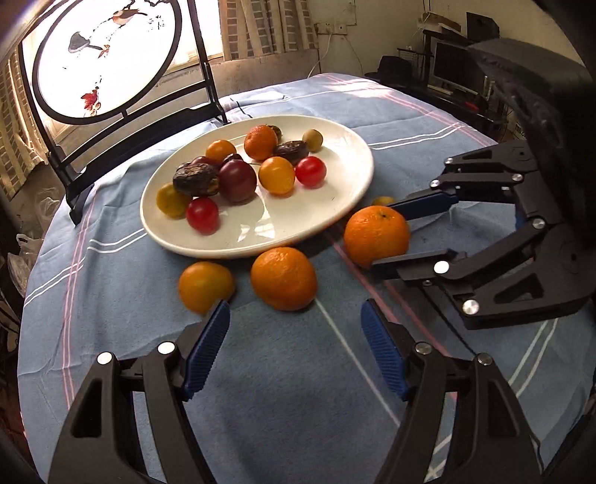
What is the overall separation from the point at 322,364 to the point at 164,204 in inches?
7.88

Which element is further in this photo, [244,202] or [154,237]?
[244,202]

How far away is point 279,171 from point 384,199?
9.8cm

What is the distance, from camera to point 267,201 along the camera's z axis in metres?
0.218

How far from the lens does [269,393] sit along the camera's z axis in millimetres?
117

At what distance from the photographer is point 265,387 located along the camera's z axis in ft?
0.392

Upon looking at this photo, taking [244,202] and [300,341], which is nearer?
[300,341]

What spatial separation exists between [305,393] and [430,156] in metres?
0.319

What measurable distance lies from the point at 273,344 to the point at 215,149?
221 millimetres

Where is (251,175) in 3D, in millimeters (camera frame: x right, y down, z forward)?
(-41, -66, 209)

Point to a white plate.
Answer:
(335, 208)

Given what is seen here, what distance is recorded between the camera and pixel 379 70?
938 mm

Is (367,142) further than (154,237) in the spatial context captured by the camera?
Yes

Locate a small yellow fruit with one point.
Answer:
(381, 201)

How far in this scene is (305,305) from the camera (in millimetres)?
142

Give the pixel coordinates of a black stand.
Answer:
(104,63)

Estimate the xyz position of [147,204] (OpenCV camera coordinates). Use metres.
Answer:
(-0.157, -0.043, 0.206)

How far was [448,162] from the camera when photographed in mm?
135

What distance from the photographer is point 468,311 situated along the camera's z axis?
7.4 centimetres

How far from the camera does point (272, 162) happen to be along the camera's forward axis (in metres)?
0.205
